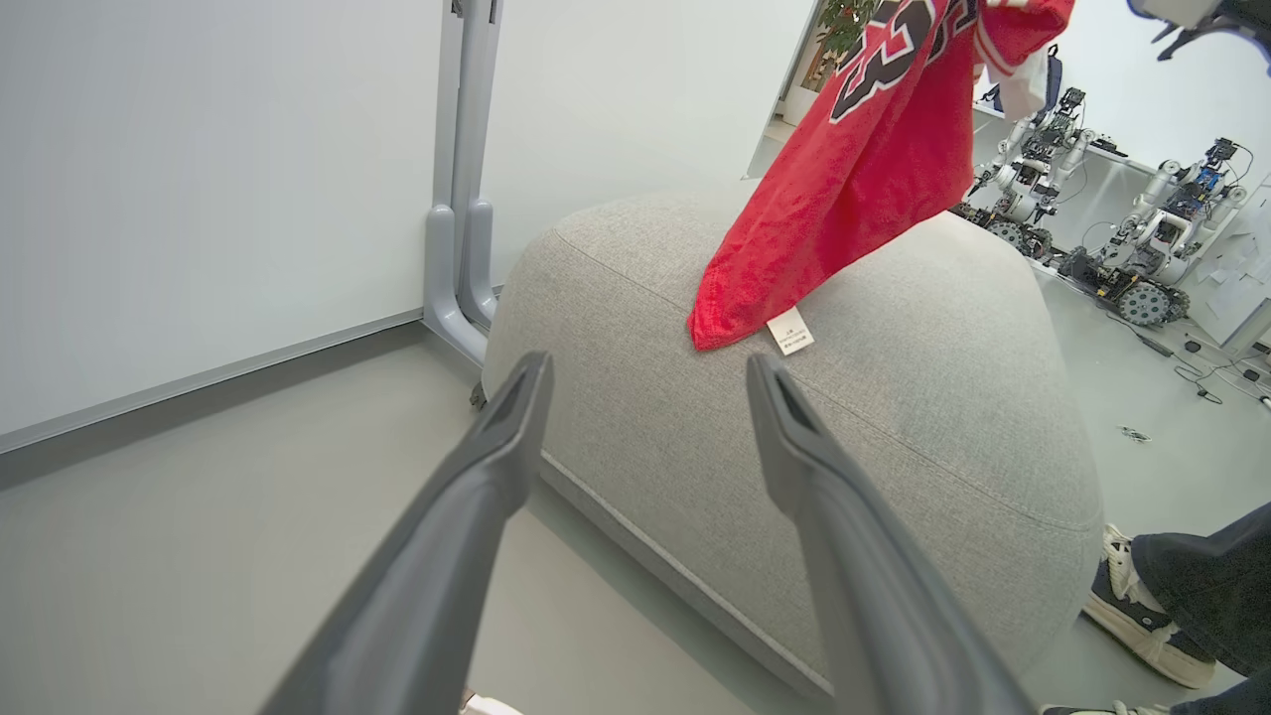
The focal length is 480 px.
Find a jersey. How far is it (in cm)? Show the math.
Pixel: (854, 179)
Edges: (802, 119), (941, 212)
Size in pixels = √((941 − 802)² + (212 − 119)²) = 167 px
Real size ≈ 11.8 cm
Distance from the camera = focal length × real size / size in pixels = 480 × 11.8 / 167 = 33.9 cm
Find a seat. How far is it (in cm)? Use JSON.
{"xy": [648, 368], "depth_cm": 41.8}
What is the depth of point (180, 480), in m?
0.504
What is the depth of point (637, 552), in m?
0.505
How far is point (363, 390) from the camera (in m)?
0.686
